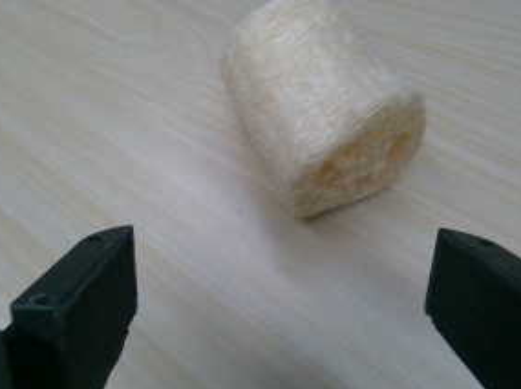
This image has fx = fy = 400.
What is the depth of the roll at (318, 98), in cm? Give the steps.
Real span ≈ 5.5 cm
Edges: (248, 133), (388, 65)
Span in pixels = √((388 - 248)² + (133 - 65)²) = 156 px
Distance from the camera = focal length × real span / span in pixels = 400 × 5.5 / 156 = 14.1 cm
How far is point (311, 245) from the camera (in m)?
0.167
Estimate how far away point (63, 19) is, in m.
0.257
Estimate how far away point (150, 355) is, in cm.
14.6
